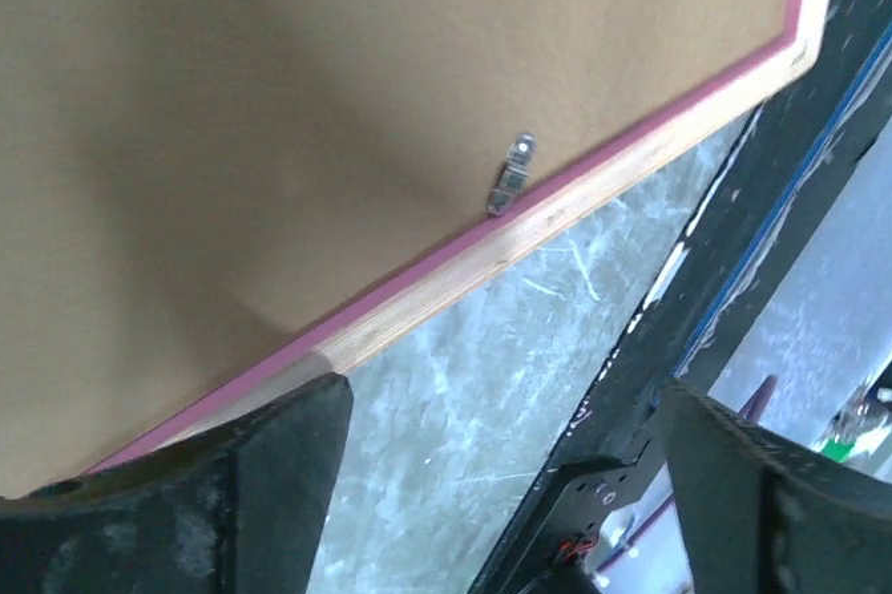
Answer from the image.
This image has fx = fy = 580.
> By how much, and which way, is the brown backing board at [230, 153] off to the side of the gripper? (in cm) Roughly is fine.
6 cm left
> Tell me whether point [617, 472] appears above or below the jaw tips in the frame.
below
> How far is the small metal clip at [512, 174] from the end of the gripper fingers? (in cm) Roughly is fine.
6 cm
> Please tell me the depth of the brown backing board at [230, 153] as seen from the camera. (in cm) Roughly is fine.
12 cm
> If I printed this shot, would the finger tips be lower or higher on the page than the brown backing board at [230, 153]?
lower
